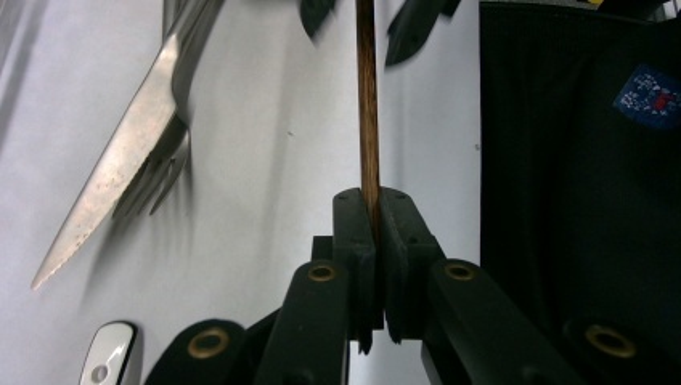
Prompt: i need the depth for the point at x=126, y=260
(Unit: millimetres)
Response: 162 mm

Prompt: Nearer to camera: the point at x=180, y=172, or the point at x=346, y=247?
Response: the point at x=346, y=247

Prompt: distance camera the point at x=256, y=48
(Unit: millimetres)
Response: 191 mm

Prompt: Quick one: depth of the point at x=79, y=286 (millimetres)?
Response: 159 mm

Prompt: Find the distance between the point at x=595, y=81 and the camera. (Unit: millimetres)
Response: 219 mm

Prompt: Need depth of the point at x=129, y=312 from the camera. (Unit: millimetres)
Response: 157 mm

